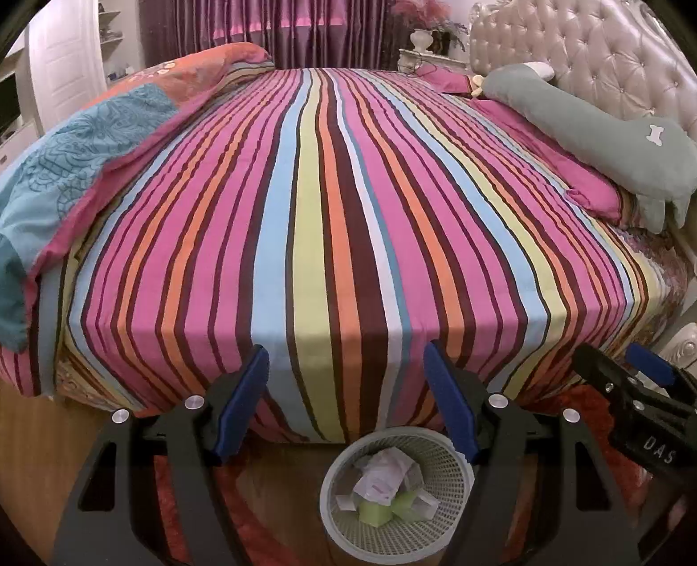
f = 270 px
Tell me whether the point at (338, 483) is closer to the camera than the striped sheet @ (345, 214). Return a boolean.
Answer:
false
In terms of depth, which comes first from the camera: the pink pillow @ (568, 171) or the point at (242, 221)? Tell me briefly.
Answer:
Looks like the point at (242, 221).
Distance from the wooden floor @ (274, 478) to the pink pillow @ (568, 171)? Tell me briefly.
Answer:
Around 38.6 inches, point to point.
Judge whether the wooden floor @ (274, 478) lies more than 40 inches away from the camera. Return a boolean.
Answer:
false
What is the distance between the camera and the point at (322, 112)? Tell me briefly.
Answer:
Roughly 21.7 inches.
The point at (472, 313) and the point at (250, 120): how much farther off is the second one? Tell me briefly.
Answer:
Close to 10.9 inches.
